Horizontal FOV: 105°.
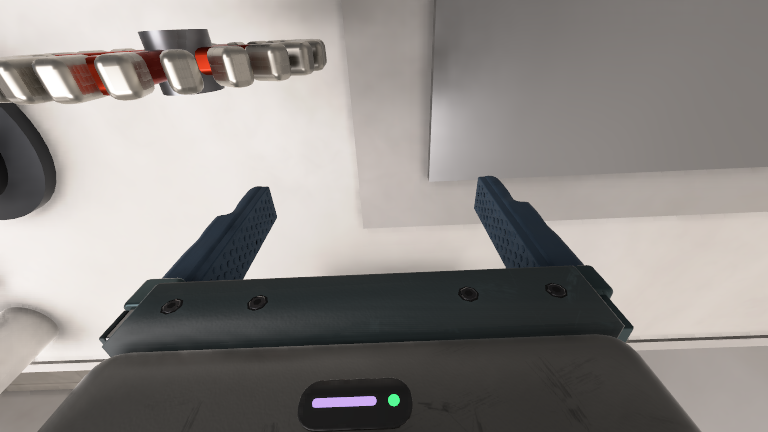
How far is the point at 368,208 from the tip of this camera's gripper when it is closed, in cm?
15.7

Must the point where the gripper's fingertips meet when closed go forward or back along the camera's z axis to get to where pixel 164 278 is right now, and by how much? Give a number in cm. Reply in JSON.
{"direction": "back", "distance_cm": 6.9}

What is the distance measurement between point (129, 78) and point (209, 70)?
0.173 feet

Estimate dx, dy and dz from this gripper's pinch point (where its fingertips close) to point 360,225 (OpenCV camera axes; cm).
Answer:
(-2.1, 2.1, 17.4)

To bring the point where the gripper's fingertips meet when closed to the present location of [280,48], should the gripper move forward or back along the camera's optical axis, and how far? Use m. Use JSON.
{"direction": "back", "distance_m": 0.060}

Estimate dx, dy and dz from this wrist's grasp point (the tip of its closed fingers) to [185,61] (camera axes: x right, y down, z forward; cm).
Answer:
(-5.2, -3.4, -7.8)

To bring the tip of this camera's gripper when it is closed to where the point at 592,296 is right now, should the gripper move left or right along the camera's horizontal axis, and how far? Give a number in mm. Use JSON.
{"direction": "right", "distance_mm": 53}

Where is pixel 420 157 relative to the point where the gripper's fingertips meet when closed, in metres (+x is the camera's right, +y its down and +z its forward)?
(0.041, -0.047, 0.127)

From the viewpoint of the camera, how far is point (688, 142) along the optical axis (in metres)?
0.274

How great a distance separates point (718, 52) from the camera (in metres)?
0.235

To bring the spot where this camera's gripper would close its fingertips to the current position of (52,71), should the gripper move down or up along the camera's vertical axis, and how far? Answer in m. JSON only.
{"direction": "up", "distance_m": 0.028}

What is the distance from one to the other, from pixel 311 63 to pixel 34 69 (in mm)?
78

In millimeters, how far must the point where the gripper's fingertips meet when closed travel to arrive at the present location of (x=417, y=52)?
150

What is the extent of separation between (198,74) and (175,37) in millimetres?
50

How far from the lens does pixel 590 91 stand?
0.249 metres

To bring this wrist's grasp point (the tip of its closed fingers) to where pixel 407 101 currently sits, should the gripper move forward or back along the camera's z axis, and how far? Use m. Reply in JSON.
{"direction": "forward", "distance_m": 0.099}

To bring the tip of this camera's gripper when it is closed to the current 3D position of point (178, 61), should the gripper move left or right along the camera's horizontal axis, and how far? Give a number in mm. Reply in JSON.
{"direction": "left", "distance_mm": 53}

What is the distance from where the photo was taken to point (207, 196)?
12.44 inches

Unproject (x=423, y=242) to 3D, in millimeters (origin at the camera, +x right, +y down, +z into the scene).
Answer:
(47, 31, 352)

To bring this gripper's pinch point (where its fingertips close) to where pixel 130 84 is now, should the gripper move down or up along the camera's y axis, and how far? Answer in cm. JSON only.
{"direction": "up", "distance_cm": 2.7}
